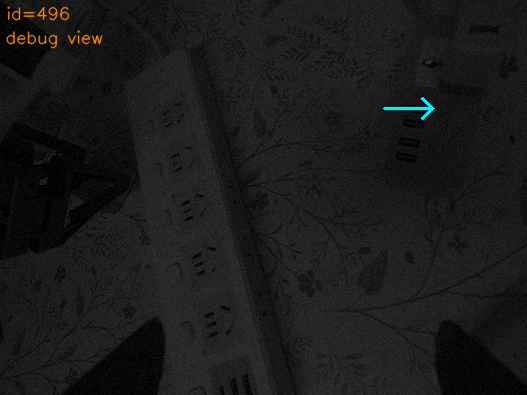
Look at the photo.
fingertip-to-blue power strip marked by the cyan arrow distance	0.154 m
